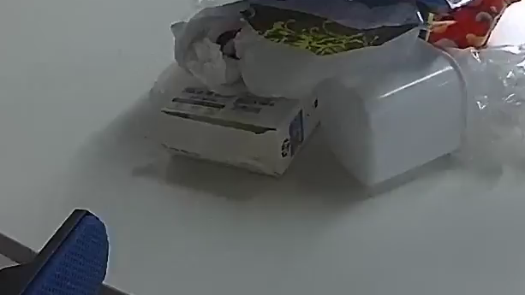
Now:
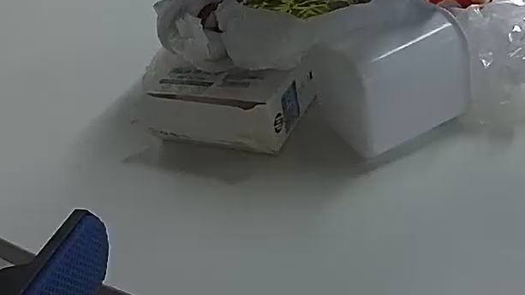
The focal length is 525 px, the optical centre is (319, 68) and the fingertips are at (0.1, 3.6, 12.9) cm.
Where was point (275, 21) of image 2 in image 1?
[293, 55]
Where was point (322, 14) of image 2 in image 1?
[338, 53]
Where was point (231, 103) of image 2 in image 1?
[243, 127]
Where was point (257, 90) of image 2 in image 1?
[268, 116]
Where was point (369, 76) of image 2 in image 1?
[374, 112]
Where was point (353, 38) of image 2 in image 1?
[362, 76]
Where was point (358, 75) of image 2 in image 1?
[365, 110]
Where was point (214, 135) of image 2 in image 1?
[223, 155]
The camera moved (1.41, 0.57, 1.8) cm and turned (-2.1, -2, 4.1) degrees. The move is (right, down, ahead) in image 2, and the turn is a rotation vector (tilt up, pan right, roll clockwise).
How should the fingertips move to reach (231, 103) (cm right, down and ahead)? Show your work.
Same point in image 1: (243, 127)
Lens distortion: small
Corrected for the turn = (243, 127) rotated by (2.1, 2, -4.1) degrees = (266, 112)
Disparity in x = 266 - 231 = 35 px
Pixels from centre = 266 - 319 = -53 px
Depth = (focal length · move right - pixels from centre · move ahead) / disparity = (525 · 1.41 - (-53) · 1.8) / 35 = (740.25 - (-95.4)) / 35 = 835.65 / 35 = 23.9 cm
Right of the camera = (x - centre x) · depth / focal length = (231 - 319) · 23.9 / 525 = -4.0 cm
Down from the camera = (y - centre y) · depth / focal length = (103 - 68) · 23.9 / 525 = 1.6 cm
Offset = (right, down, depth) - fingertips = (-4.0, 1.6, 23.9) - (0.1, 3.6, 12.9) = (-4.1, -2.0, 11.0) cm
Between the fingers? no
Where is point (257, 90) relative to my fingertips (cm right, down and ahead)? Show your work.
Same point in image 1: (268, 116)
Lens distortion: small
Corrected for the turn = (268, 116) rotated by (2.1, 2, -4.1) degrees = (289, 99)
Disparity in x = 289 - 257 = 32 px
Pixels from centre = 289 - 319 = -30 px
Depth = (focal length · move right - pixels from centre · move ahead) / disparity = (525 · 1.41 - (-30) · 1.8) / 32 = (740.25 - (-54)) / 32 = 794.25 / 32 = 24.8 cm
Right of the camera = (x - centre x) · depth / focal length = (257 - 319) · 24.8 / 525 = -2.9 cm
Down from the camera = (y - centre y) · depth / focal length = (90 - 68) · 24.8 / 525 = 1.0 cm
Offset = (right, down, depth) - fingertips = (-2.9, 1.0, 24.8) - (0.1, 3.6, 12.9) = (-3.0, -2.6, 11.9) cm
Between the fingers? no
